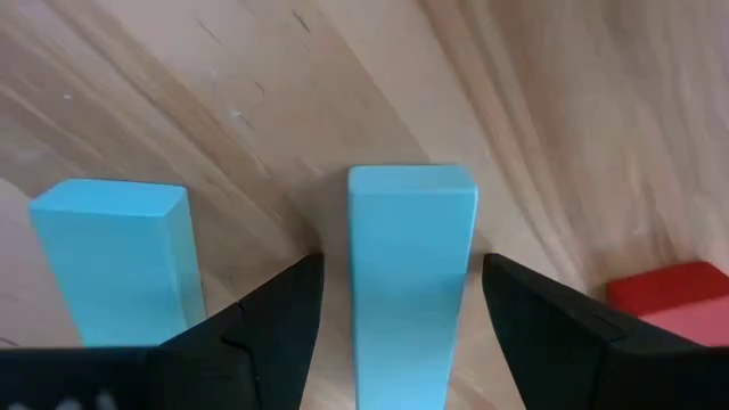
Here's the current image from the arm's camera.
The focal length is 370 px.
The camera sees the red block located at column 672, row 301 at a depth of 0.107 m.
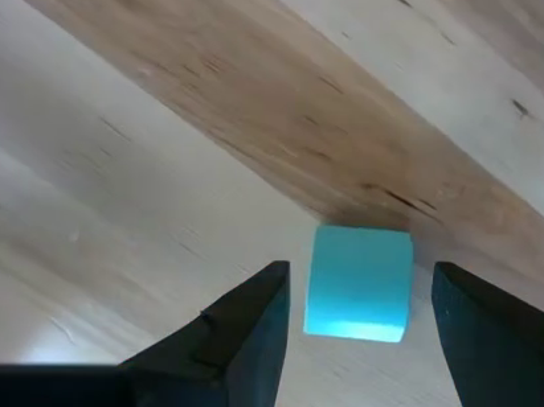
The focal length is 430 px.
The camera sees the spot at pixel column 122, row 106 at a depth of 0.138 m.
